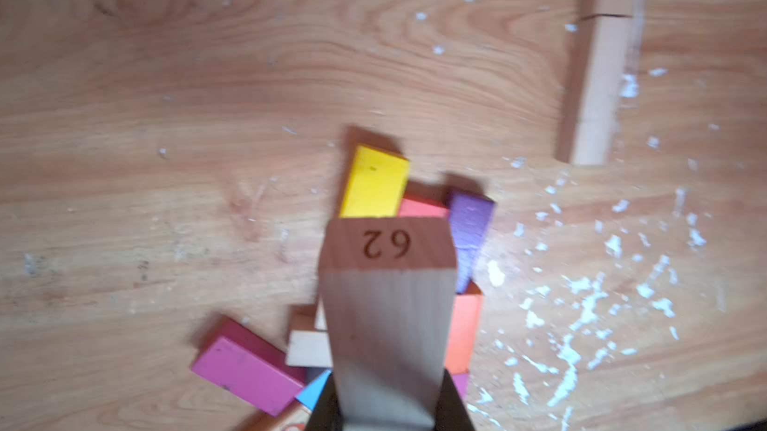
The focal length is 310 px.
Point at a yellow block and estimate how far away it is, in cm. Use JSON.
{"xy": [378, 175], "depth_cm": 16.6}
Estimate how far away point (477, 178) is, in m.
0.195
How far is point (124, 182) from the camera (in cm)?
15.5
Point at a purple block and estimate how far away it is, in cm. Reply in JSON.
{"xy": [241, 363], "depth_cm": 18.4}
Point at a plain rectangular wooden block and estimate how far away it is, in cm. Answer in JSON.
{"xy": [586, 132], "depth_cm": 18.6}
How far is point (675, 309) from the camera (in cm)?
27.5
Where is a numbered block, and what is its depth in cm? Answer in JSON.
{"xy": [387, 265], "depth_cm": 5.7}
